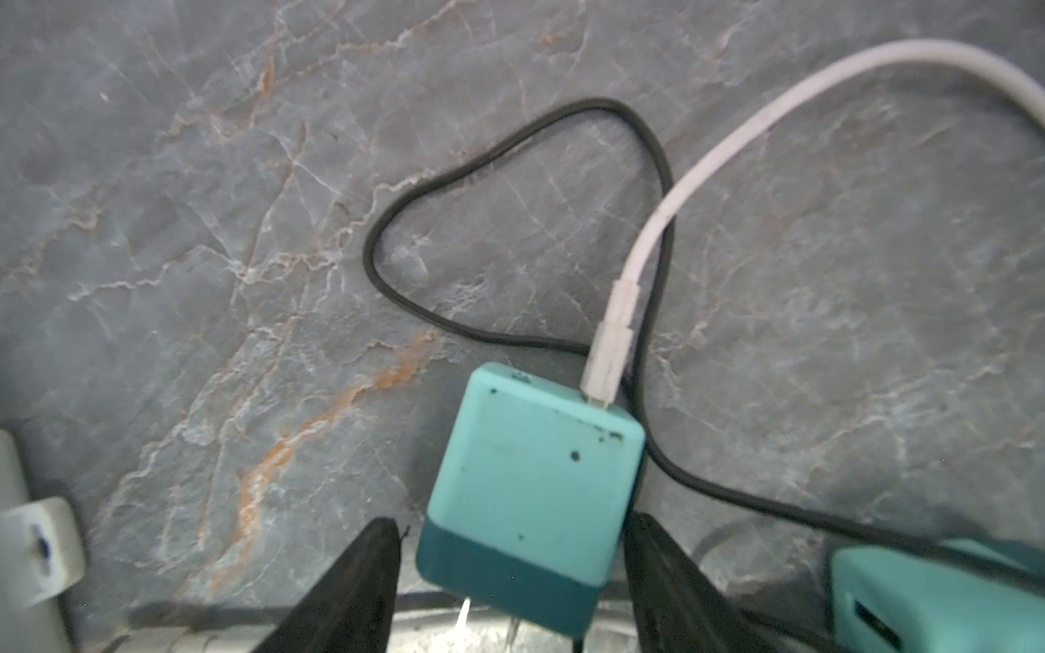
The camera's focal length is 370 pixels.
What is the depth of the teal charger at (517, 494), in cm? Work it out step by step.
Actual size ≈ 4.0 cm
Endpoints: (439, 469), (621, 528)
Apparent size = √((621 - 439)² + (528 - 469)²) = 191 px
Depth = focal length × actual size / apparent size = 370 × 4.0 / 191 = 7.7 cm
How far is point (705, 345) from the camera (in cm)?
9.8
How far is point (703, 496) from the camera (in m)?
0.099
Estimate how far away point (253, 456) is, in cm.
10.9
